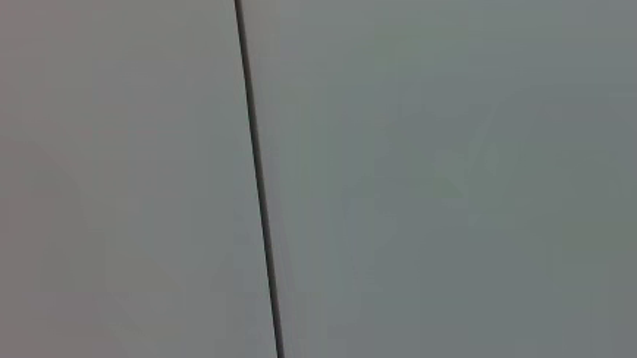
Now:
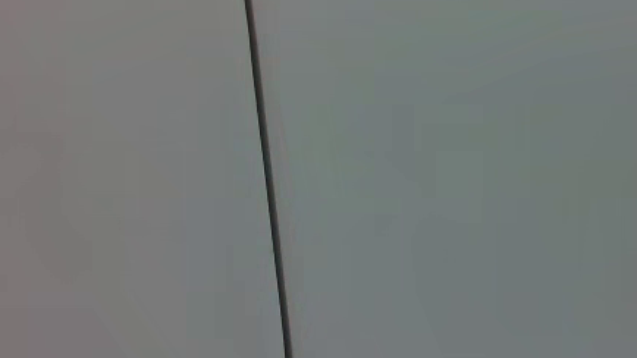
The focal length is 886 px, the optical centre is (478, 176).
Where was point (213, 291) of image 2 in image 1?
[211, 330]
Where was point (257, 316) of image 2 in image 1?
[254, 353]
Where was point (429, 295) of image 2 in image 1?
[420, 331]
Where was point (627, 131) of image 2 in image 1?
[610, 169]
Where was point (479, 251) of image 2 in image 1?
[468, 287]
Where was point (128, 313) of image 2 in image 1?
[129, 352]
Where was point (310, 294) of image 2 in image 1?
[305, 331]
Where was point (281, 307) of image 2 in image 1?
[276, 344]
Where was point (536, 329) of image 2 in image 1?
out of view
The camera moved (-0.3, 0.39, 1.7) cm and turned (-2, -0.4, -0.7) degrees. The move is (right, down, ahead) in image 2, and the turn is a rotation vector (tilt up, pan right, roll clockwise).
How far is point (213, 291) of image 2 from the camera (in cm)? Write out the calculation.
Same point in image 1: (211, 330)
Lens distortion: small
With the camera's turn undone = (211, 330) rotated by (2, 0.4, 0.7) degrees = (217, 295)
Parallax in x = 217 - 213 = 4 px, too small to triangulate
Estimated depth ≈ 39.2 cm
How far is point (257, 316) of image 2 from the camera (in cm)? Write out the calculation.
Same point in image 1: (254, 353)
Lens distortion: small
With the camera's turn undone = (254, 353) rotated by (2, 0.4, 0.7) degrees = (260, 318)
Parallax in x = 260 - 257 = 3 px, too small to triangulate
Estimated depth ≈ 39.8 cm
